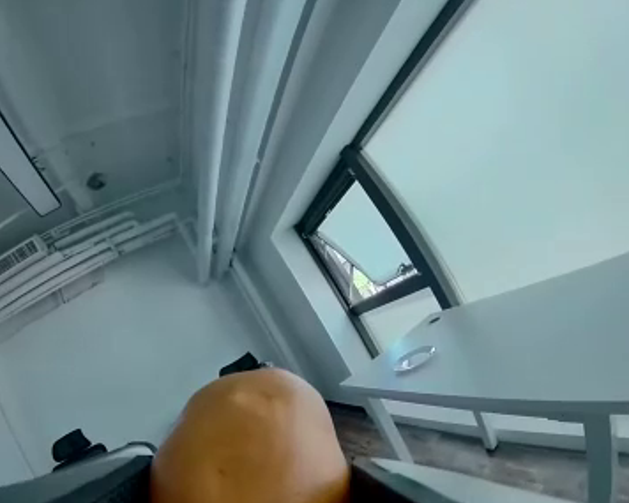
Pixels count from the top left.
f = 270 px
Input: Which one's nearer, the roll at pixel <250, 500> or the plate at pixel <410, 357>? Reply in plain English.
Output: Weighing the roll at pixel <250, 500> against the plate at pixel <410, 357> for camera distance, the nearer is the roll.
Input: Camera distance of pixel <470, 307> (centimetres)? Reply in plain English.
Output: Pixel <470, 307> has a depth from the camera of 102.1 centimetres.
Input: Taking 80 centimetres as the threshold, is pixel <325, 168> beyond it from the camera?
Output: Yes
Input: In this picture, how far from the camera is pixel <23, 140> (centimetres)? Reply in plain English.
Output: The camera is separated from pixel <23, 140> by 137.7 centimetres.
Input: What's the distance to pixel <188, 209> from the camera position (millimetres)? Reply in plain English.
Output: Looking through the camera, pixel <188, 209> is about 2991 millimetres away.
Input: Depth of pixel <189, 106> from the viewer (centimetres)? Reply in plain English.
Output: Relative to the camera, pixel <189, 106> sits at a depth of 222.1 centimetres.
